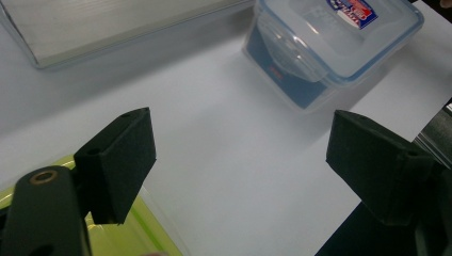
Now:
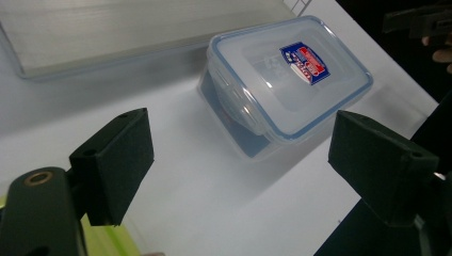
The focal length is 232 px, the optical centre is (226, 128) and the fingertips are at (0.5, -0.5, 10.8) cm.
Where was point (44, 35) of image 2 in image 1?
[51, 24]
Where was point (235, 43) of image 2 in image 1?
out of view
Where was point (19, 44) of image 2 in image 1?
[29, 35]
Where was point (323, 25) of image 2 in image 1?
out of view
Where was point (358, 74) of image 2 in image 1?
[407, 13]
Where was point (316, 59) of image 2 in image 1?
[361, 3]
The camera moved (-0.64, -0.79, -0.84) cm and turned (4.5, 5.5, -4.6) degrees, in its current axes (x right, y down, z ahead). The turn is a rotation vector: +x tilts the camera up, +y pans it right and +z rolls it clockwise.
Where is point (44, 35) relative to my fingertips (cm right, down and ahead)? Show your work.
In image 1: (51, 24)
Lens distortion: small
With the camera's turn undone = (51, 24) rotated by (-4.5, -5.5, 4.6) degrees = (29, 23)
Shift in x = 29 - 44 = -15 px
Pixels from centre = 29 - 226 = -197 px
Depth = (focal length * move right - pixels from centre * move ahead) / shift = (232 * (-0.64) - (-197) * (-0.84)) / (-15) = (-148.48 - 165.48) / (-15) = -313.96 / (-15) = 20.9 cm
Right of the camera ~ -16.6 cm
Down from the camera ~ -8.4 cm
From the fingertips = (right, down, depth) - fingertips = (-16.6, -8.4, 20.9) - (0.5, -0.5, 10.8) = (-17.1, -7.9, 10.1) cm
Between the fingers? no
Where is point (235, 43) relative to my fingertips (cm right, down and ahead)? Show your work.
In image 1: out of view, so can't triangulate
Estimated depth ~ 22.1 cm
Right of the camera = (x - centre x) * depth / focal length = (235 - 226) * 22.1 / 232 = 0.9 cm
Down from the camera = (y - centre y) * depth / focal length = (43 - 128) * 22.1 / 232 = -8.1 cm
From the fingertips = (right, down, depth) - fingertips = (0.9, -8.1, 22.1) - (0.5, -0.5, 10.8) = (0.4, -7.6, 11.3) cm
Between the fingers? no
